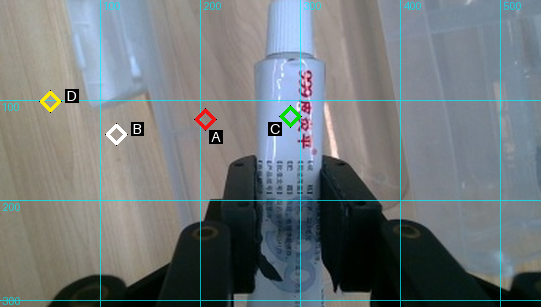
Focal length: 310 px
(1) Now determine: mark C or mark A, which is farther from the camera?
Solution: mark A
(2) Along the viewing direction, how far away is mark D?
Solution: about 22.7 centimetres
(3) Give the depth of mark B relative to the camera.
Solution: about 23.5 centimetres
